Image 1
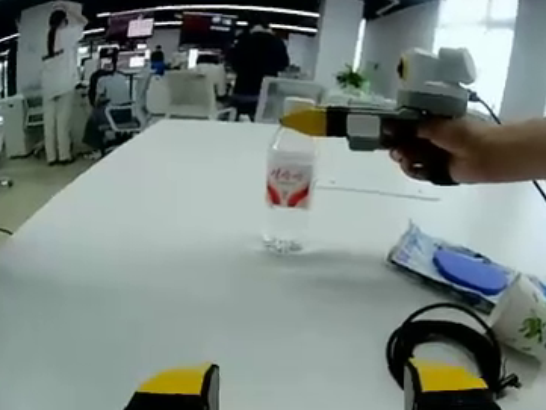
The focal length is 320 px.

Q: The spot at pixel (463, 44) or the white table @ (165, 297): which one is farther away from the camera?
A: the spot at pixel (463, 44)
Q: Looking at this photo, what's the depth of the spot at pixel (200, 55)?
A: 120.0 inches
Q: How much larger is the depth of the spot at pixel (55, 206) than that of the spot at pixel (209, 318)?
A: 6.5 inches
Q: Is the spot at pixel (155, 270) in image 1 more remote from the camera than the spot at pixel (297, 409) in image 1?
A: yes
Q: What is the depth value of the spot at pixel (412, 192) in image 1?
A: 24.6 inches
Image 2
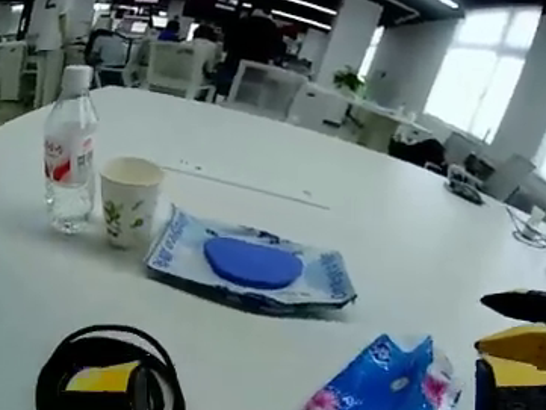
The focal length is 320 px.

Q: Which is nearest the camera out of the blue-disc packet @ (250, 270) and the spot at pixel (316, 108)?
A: the blue-disc packet @ (250, 270)
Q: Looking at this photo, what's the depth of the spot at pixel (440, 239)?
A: 22.5 inches
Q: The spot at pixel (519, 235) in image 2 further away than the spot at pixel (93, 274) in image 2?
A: yes
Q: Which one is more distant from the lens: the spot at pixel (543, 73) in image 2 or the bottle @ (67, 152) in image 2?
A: the spot at pixel (543, 73) in image 2
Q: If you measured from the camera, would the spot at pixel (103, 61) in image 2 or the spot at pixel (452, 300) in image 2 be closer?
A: the spot at pixel (452, 300) in image 2
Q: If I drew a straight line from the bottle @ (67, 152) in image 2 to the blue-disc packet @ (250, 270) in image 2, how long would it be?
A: 8.8 inches
